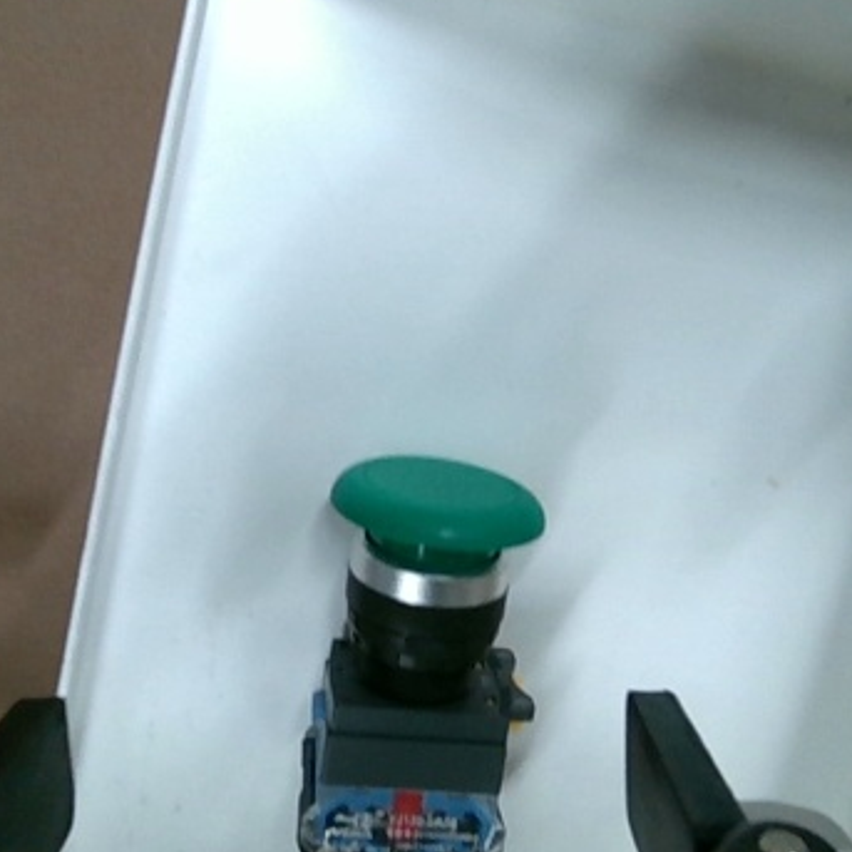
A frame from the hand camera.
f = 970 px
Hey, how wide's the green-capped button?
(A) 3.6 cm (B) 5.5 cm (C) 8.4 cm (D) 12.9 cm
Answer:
(A)
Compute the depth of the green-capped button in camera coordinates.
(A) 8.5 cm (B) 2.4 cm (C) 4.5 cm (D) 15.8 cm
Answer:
(D)
